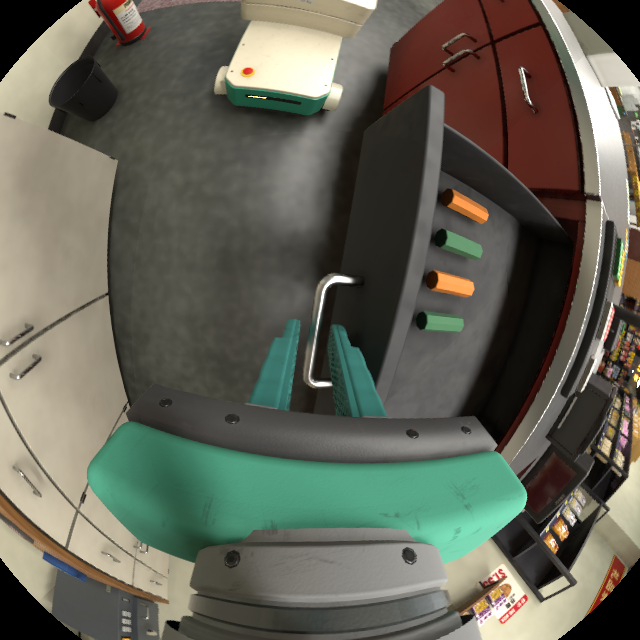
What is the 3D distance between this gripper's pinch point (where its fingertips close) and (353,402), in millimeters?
109

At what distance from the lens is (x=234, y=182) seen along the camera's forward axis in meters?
0.768

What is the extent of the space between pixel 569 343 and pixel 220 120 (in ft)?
3.898

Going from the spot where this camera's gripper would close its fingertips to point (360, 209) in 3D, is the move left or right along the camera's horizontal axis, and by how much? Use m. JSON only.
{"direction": "right", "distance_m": 0.043}

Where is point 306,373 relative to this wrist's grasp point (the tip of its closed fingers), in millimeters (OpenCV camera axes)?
(-7, 35, 4)

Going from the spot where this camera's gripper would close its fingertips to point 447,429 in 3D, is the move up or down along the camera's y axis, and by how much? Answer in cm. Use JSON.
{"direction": "down", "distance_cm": 2.7}

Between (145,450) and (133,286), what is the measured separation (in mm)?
1056

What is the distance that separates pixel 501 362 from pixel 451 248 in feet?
1.006

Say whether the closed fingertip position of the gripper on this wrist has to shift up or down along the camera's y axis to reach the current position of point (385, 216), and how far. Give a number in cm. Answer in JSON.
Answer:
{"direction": "up", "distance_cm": 9.1}

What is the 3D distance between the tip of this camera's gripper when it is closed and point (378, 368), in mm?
67

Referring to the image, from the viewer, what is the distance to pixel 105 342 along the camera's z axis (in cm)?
67.3

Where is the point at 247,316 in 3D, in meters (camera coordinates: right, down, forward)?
(-0.300, -0.014, 0.965)

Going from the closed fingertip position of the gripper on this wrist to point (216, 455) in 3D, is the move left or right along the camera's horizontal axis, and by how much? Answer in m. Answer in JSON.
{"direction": "left", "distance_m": 0.021}

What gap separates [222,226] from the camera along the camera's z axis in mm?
817

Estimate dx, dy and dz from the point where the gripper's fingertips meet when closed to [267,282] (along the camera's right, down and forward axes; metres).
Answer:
(-0.205, -0.163, 0.732)

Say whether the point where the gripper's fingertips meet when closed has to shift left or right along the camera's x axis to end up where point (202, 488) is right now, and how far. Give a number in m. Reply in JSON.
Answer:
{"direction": "left", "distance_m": 0.022}

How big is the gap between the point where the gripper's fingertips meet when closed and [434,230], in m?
0.185

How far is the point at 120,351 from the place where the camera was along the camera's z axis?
2.786ft

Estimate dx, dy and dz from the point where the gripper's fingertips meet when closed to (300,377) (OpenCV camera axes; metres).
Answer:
(-0.089, 0.264, 0.925)

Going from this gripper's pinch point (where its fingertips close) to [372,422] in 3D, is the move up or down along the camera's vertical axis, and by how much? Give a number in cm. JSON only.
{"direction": "down", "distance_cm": 2.2}
